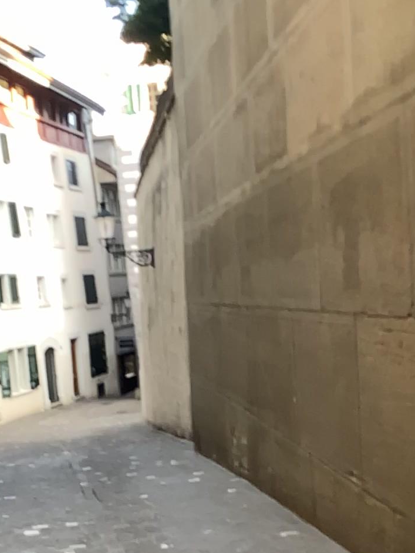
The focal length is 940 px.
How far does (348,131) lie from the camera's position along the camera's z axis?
476 cm

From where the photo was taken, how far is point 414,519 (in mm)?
4070

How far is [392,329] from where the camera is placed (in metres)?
4.26

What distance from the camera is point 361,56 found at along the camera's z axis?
4.51 meters
